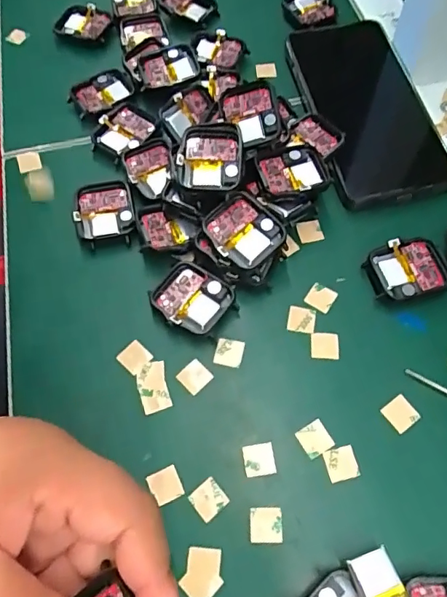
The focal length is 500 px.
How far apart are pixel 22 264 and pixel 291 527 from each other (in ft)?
0.734

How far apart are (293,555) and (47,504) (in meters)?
0.125

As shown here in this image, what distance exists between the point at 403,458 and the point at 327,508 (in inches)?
1.84

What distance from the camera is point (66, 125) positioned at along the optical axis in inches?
14.41

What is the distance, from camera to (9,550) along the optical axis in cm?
17.4

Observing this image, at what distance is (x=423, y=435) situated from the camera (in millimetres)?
259

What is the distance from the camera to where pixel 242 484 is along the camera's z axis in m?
0.253

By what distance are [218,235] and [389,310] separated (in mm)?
111

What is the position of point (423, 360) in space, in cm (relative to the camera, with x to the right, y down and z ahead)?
(11.2, 3.5, 27.9)

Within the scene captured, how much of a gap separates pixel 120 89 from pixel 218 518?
11.76 inches

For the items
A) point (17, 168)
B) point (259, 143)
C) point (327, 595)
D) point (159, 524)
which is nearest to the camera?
point (159, 524)

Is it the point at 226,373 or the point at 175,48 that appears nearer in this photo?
the point at 226,373

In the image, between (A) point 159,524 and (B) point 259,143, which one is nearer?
(A) point 159,524

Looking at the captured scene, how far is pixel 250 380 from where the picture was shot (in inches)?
10.91

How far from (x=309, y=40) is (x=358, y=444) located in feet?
1.002

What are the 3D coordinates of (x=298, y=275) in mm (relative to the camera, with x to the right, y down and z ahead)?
(46, -14, 302)

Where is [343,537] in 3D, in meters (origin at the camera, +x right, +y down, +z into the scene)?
(0.057, 0.114, 0.240)

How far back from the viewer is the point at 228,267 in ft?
0.943

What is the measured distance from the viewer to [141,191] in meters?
0.326

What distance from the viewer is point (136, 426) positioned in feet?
0.876

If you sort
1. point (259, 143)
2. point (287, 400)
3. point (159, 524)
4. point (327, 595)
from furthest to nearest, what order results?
point (259, 143)
point (287, 400)
point (327, 595)
point (159, 524)

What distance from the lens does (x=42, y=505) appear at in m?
0.171

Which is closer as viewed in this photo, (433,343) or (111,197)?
(433,343)
